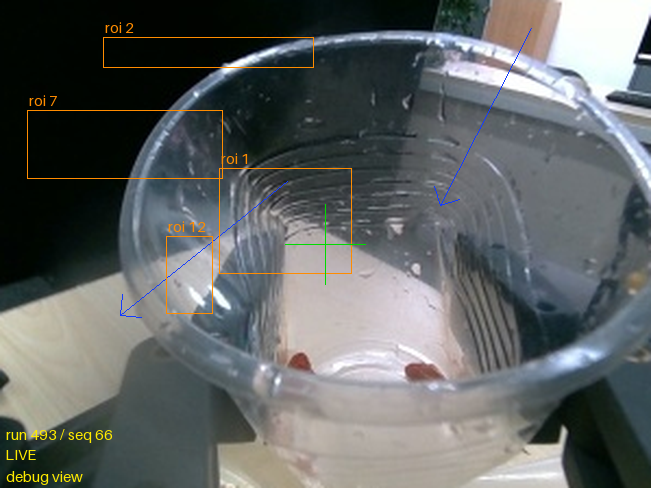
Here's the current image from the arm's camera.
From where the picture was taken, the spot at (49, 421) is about 35.3 cm away.
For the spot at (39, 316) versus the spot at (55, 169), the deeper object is the spot at (55, 169).
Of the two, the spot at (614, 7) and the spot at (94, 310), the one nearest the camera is the spot at (94, 310).
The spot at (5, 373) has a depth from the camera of 38.9 cm.
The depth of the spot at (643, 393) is 6.0 cm.
